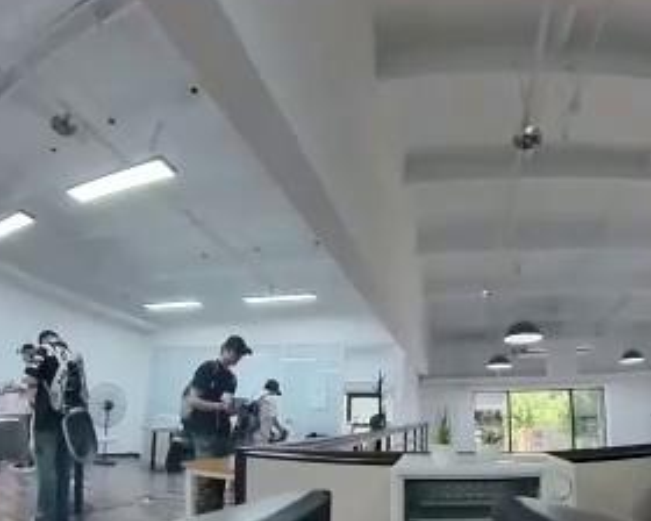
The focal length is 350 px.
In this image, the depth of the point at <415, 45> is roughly 2.363 metres.
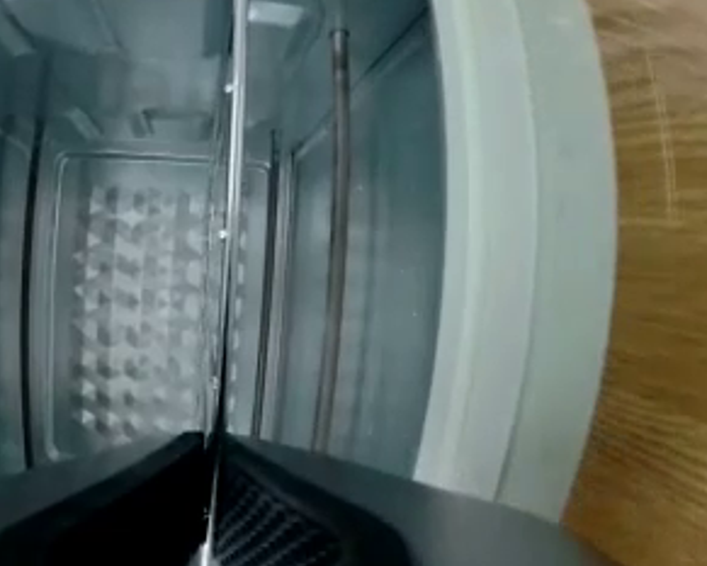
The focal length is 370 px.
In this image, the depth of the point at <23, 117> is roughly 0.150 metres.
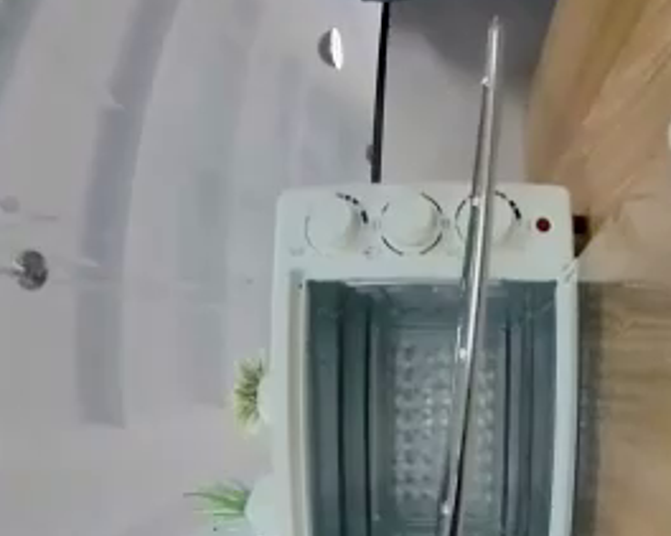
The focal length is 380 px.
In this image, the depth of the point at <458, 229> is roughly 0.294 metres.
